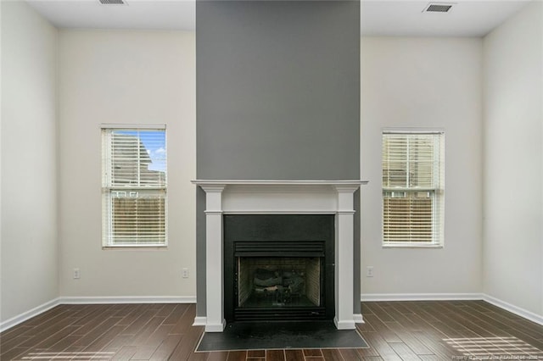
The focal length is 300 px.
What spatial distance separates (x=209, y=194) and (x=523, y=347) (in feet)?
10.3

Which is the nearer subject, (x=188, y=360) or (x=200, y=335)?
(x=188, y=360)

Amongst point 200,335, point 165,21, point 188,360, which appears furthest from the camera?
point 165,21

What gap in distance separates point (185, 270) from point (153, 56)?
274cm

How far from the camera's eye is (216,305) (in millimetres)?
2988

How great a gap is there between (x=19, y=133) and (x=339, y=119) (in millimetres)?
3403

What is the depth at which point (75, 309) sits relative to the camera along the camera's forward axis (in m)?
3.60

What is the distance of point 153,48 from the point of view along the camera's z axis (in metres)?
3.85

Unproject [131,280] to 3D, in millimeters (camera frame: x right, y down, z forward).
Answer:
(-1761, 1250, 3824)

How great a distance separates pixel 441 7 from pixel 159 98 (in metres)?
3.45

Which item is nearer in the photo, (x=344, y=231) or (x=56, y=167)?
(x=344, y=231)

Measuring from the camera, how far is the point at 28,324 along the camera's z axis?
3172mm

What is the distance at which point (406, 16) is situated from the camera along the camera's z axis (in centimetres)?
355

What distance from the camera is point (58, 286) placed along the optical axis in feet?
12.4

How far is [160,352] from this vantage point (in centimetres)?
258

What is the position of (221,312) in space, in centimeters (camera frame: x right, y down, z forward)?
(-49, 129, 299)

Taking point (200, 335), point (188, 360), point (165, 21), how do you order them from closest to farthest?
point (188, 360) < point (200, 335) < point (165, 21)

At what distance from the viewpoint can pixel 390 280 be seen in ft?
12.9

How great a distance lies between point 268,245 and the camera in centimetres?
313

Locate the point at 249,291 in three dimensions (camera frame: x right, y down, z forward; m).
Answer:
(-0.24, 1.19, 3.27)

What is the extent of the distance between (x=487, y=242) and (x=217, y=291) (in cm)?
343

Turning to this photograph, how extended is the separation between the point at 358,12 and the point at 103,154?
3426 millimetres

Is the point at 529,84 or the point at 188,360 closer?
the point at 188,360
